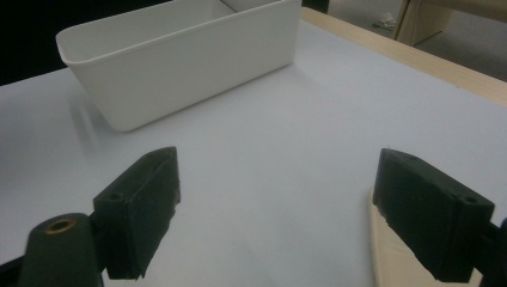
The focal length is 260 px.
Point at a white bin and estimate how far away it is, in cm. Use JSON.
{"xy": [153, 57], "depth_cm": 25.5}
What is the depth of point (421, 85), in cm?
33.2
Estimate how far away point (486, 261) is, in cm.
6.1
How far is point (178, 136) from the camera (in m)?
0.289
